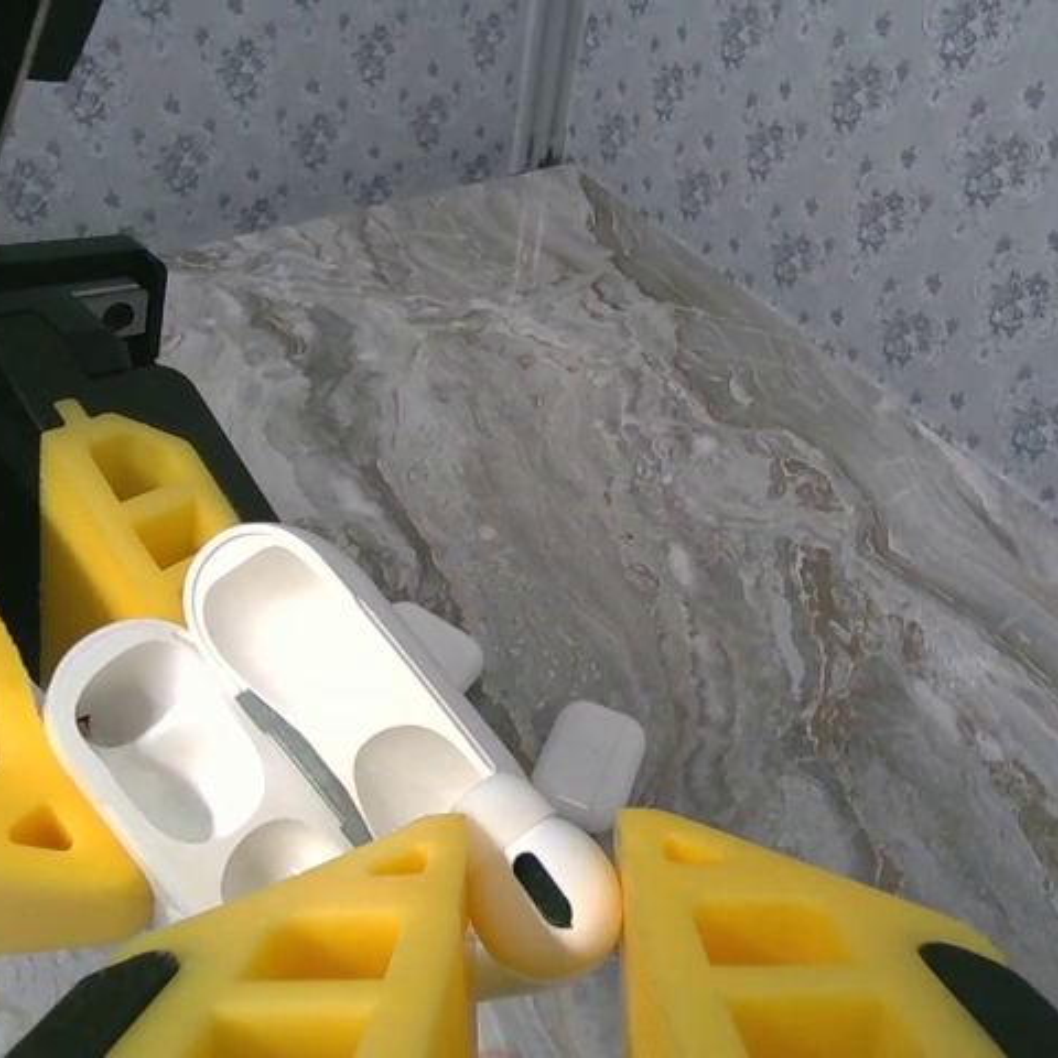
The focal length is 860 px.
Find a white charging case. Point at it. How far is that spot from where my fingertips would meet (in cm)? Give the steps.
Where the fingertips would meet: pixel (546, 855), depth ≈ 9.3 cm
White charging case: pixel (203, 799), depth ≈ 10.5 cm
Ahead = object depth - fingertip depth = 10.5 - 9.3 = 1.2 cm
Right of the fingertips ≈ -4.2 cm
Down from the fingertips ≈ -0.2 cm
Total distance = sqrt(ahead^2 + right^2 + down^2) = sqrt(1.2^2 + (-4.2)^2 + (-0.2)^2) = 4.4 cm
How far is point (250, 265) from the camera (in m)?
0.652
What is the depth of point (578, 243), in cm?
73.8
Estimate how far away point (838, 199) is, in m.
0.643
